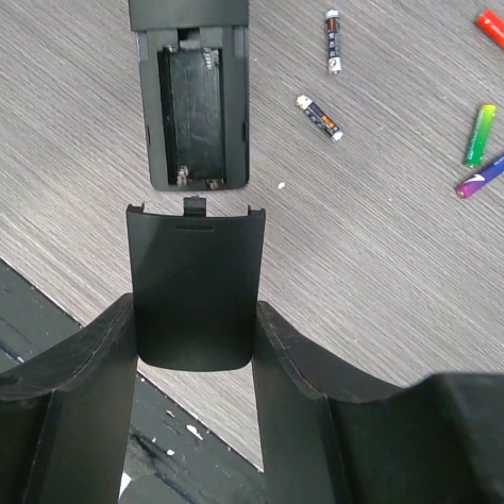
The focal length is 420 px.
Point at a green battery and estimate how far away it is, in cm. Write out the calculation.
Location: (488, 111)
Edge pixels: (471, 165), (489, 104)
Apparent span = √((489 − 471)² + (165 − 104)²) = 64 px
Real span ≈ 4.3 cm
Depth = focal length × real span ÷ apparent span = 420 × 4.3 ÷ 64 = 28.2 cm
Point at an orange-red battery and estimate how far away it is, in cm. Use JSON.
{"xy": [492, 26], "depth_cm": 28.4}
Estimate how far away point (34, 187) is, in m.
0.34
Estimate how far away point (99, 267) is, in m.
0.34
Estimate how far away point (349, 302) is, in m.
0.32
